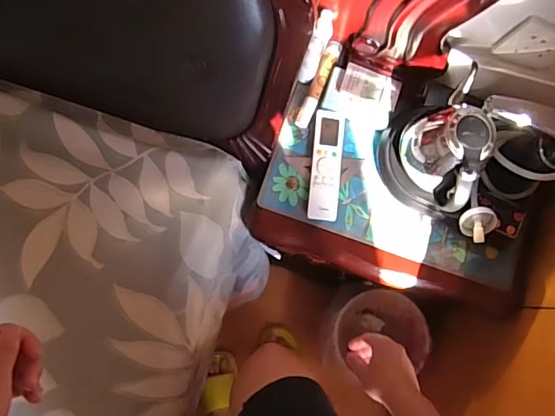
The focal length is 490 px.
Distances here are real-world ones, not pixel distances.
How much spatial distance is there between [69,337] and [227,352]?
56.1cm

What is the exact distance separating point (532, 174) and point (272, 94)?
0.419m

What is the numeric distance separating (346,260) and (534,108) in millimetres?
378

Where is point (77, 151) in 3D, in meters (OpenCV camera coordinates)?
(-0.318, -0.089, 0.805)

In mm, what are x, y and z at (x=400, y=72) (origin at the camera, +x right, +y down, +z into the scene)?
(235, -256, 923)

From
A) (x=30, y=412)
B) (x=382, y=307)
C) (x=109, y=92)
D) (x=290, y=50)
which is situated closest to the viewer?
(x=290, y=50)

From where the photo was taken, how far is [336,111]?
85.0cm

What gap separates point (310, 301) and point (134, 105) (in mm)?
703

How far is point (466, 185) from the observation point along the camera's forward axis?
0.716 m

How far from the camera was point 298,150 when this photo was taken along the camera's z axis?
0.846 metres

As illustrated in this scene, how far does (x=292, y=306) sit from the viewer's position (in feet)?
4.273

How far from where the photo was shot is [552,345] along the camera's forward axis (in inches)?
29.20

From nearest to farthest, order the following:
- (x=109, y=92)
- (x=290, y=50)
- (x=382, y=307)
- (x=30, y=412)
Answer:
(x=290, y=50)
(x=30, y=412)
(x=109, y=92)
(x=382, y=307)

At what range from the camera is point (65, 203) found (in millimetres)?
792

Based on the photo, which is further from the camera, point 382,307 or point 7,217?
point 382,307

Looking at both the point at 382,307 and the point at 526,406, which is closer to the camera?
the point at 526,406

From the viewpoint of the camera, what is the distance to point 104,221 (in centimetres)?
79.0

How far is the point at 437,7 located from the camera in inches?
26.67

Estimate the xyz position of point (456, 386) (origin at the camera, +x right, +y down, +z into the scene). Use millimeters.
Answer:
(397, 394, 1041)

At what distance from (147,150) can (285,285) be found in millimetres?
621

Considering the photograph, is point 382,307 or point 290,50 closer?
point 290,50

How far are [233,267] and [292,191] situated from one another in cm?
17.0

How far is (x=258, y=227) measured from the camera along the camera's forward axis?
2.739 ft
